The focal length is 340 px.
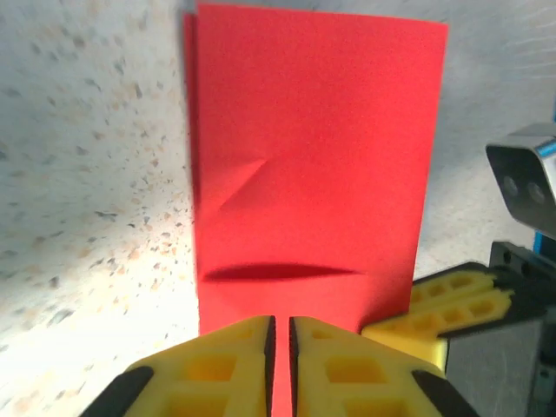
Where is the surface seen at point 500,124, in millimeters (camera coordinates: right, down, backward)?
(216, -81, -325)

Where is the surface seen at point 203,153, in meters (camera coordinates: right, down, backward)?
(-0.029, -0.021, -0.130)

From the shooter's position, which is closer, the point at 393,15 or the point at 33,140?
the point at 33,140

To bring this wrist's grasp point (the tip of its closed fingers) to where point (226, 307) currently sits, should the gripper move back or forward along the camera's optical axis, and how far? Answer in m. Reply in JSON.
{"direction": "forward", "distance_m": 0.055}

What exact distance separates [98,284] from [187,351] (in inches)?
2.52

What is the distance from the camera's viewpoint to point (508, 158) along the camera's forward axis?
14.7 centimetres

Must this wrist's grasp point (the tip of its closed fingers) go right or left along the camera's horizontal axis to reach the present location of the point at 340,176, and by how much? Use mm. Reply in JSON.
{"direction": "right", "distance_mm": 24}

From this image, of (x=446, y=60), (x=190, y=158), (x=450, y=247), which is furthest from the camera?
(x=450, y=247)

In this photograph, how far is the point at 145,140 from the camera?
119mm

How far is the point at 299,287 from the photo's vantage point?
0.488ft

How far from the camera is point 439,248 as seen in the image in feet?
0.924

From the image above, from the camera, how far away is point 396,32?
0.417ft

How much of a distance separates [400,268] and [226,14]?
125mm

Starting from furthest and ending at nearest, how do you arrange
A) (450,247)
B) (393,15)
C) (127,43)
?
(450,247) → (393,15) → (127,43)

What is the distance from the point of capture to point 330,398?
0.055 m

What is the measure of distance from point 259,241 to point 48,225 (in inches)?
2.93

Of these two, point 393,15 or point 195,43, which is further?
point 393,15

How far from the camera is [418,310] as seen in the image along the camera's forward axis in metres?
0.153

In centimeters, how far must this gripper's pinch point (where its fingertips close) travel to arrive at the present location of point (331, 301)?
6.4

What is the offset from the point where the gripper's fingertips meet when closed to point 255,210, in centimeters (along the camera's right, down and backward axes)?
(-1.0, -3.3, -4.6)

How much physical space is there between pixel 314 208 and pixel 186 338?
0.077 meters

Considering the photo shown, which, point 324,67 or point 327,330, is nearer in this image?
point 327,330

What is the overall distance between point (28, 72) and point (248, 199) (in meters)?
0.081

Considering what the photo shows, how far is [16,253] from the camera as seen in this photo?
100 mm

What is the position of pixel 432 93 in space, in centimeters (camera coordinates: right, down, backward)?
(6.2, -4.6, -13.5)

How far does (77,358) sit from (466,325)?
144 millimetres

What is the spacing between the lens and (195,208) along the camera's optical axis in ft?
0.443
